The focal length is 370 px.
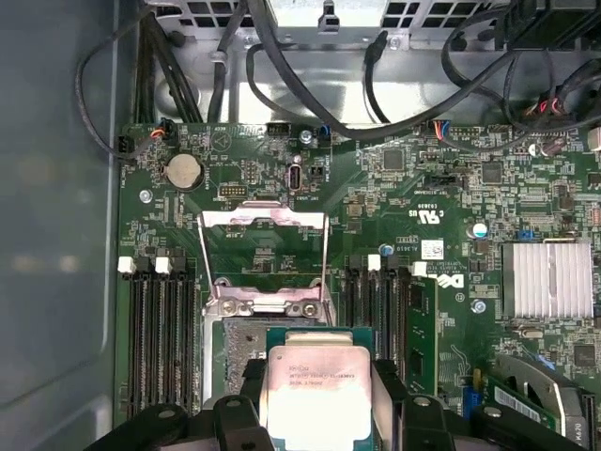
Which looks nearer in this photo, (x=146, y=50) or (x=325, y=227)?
(x=325, y=227)

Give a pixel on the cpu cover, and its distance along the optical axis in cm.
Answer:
(263,213), 21.7 cm

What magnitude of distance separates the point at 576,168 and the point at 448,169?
0.076 meters

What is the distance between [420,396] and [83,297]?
6.58 inches

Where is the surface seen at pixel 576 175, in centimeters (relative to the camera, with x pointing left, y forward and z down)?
(-16.4, 21.8, -3.2)

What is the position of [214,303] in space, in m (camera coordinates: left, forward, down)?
(0.048, 0.212, 0.042)

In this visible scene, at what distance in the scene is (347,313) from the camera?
0.214m

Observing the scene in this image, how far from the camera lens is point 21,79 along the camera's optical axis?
0.146 m

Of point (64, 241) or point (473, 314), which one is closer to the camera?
point (64, 241)

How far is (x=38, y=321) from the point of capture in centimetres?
15.7

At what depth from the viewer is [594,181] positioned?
0.709ft

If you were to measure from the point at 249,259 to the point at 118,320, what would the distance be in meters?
0.083

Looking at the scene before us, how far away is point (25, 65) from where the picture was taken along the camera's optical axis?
148mm

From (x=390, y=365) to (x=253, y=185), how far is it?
0.411 ft

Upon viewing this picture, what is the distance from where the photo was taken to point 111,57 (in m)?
0.213

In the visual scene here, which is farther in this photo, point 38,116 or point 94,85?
point 94,85

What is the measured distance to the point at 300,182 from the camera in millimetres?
210

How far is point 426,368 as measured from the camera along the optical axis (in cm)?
18.6
